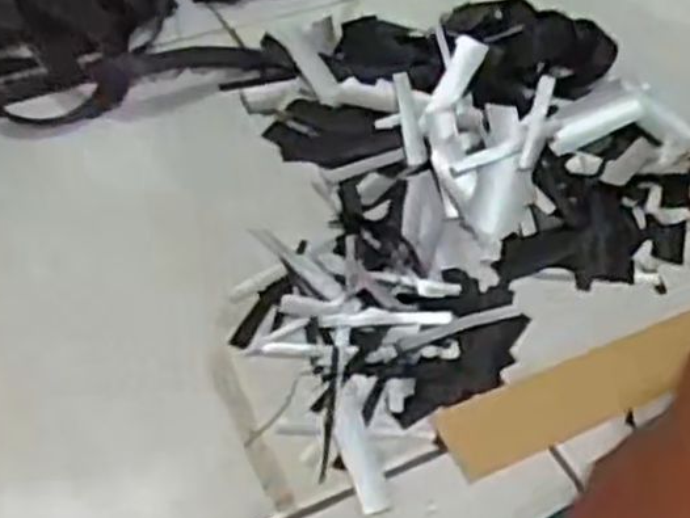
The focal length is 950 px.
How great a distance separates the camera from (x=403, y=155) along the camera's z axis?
0.641 meters

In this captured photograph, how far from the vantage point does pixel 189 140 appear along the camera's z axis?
2.128 feet

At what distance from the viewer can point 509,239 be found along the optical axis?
0.590m

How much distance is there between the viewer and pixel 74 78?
0.685 metres

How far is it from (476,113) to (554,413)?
9.23 inches

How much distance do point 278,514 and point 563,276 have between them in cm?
22.5

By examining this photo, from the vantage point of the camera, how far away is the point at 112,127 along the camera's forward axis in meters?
0.655

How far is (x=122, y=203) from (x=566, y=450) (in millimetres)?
304

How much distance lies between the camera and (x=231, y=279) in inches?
21.85

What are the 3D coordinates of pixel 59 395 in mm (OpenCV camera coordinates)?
(-149, 71, 503)

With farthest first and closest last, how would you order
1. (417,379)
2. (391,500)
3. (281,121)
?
1. (281,121)
2. (417,379)
3. (391,500)

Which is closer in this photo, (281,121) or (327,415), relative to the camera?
(327,415)

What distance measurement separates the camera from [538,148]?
2.046 feet

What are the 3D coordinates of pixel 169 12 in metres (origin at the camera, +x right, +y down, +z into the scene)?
(-0.138, -0.195, 0.737)

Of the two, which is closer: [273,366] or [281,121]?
[273,366]

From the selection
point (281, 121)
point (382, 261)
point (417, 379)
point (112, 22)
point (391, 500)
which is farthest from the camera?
point (112, 22)

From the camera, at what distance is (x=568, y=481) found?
1.563ft

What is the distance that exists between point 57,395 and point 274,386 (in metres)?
0.114

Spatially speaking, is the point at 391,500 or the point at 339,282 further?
the point at 339,282

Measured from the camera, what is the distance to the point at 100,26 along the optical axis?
2.343 feet

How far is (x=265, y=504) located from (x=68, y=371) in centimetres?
13.3

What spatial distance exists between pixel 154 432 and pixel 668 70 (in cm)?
46.4

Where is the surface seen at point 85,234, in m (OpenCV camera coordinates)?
(-0.159, -0.016, 0.582)
